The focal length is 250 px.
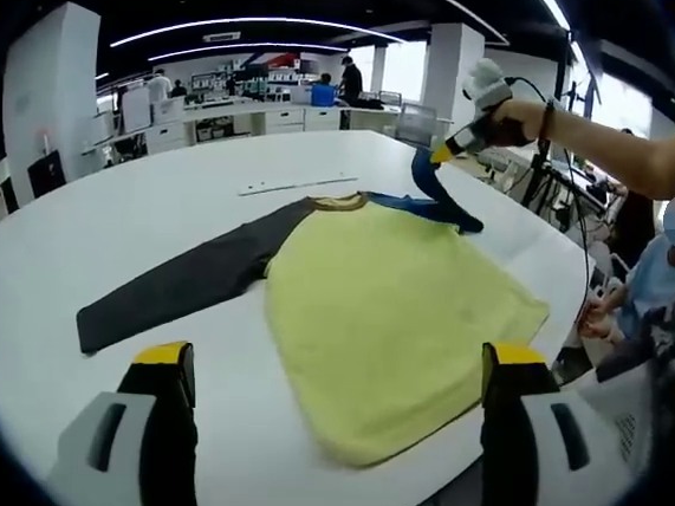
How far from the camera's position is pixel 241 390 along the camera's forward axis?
190 millimetres

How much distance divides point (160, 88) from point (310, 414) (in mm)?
4688

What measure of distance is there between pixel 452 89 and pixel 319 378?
15.238ft

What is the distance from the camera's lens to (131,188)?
516 mm

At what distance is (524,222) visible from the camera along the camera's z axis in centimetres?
51.4

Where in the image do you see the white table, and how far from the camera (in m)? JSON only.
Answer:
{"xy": [123, 224], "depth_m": 0.378}

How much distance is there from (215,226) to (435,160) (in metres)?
0.381

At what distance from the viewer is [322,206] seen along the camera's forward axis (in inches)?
18.23

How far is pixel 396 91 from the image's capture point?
5.088 m

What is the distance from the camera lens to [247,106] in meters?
2.280

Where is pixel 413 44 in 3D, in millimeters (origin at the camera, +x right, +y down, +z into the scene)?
(1809, -4870, 4137)

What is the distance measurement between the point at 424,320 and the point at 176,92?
21.733ft

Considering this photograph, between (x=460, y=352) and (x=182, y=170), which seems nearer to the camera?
(x=460, y=352)

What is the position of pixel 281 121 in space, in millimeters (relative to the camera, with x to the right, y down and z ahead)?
(-530, -1253, 2106)

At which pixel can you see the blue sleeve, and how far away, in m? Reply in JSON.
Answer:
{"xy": [447, 209], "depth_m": 0.438}

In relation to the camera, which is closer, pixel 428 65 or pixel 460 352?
pixel 460 352

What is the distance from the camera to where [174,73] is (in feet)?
13.953

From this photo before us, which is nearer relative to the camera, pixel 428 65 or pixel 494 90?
pixel 494 90

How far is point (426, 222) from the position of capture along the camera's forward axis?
444 mm
